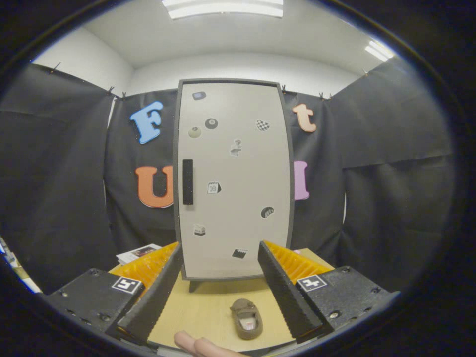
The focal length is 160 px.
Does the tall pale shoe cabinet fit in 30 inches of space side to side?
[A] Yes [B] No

A

